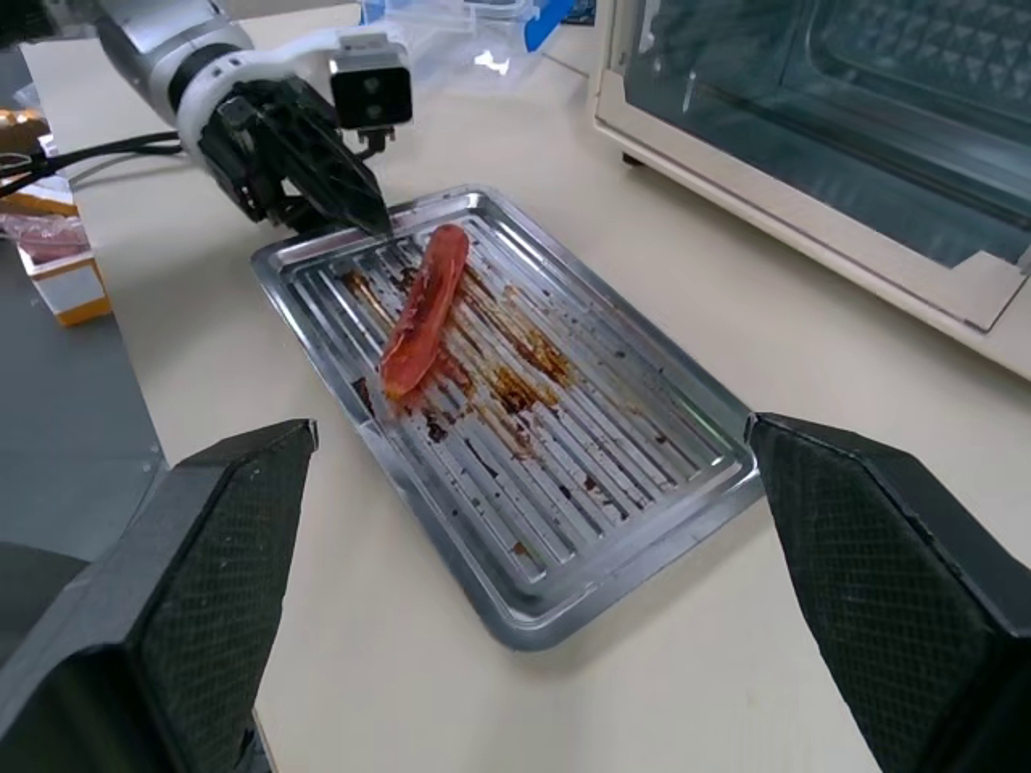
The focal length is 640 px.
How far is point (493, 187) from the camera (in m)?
0.390
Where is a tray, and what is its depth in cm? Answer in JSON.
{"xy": [567, 454], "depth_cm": 25.9}
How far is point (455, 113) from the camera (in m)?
0.505
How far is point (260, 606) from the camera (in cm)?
7.8
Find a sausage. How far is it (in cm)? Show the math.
Position in the image: (413, 347)
Opposite edges: (406, 304), (445, 320)
Span in pixels = √((445 - 406)² + (320 - 304)²) = 42 px
Real span ≈ 2.0 cm
Depth = focal length × real span / span in pixels = 640 × 2.0 / 42 = 30.5 cm
